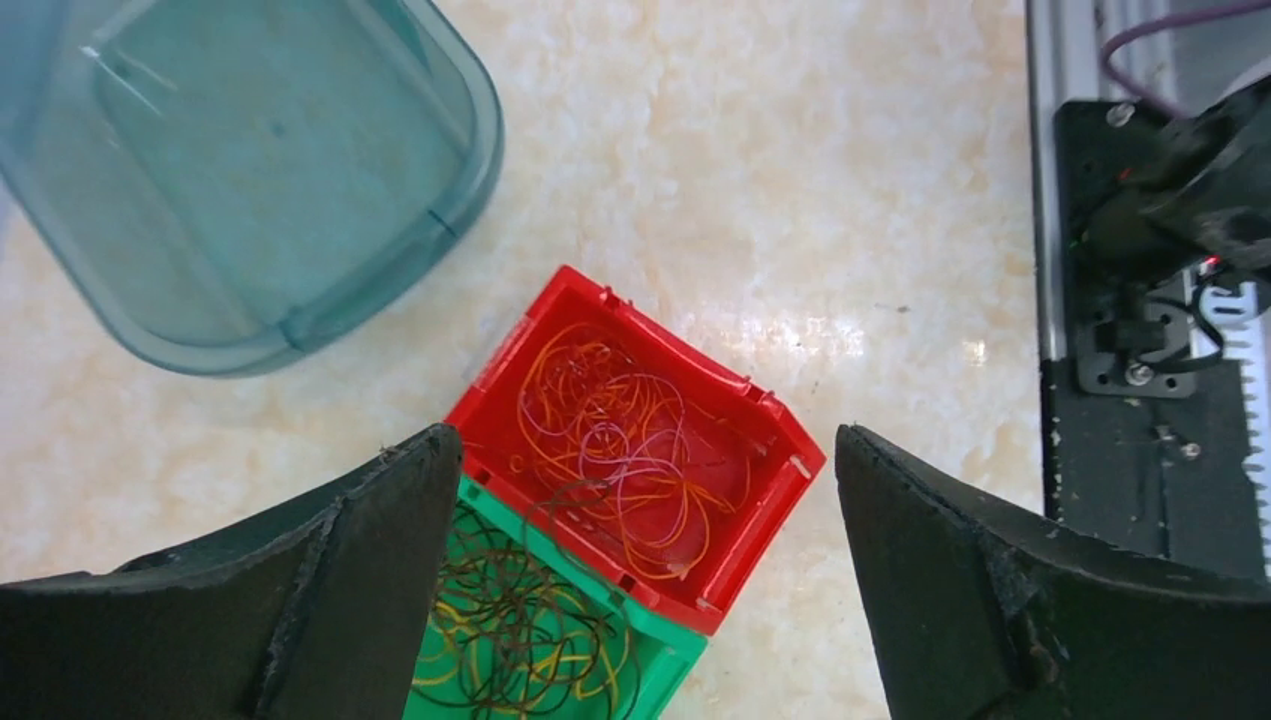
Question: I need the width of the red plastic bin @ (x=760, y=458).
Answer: About 11.7 cm.

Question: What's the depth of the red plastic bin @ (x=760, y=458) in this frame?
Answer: About 37.6 cm.

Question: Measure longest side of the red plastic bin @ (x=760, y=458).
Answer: About 18.0 cm.

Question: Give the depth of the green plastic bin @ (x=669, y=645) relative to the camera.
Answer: About 33.4 cm.

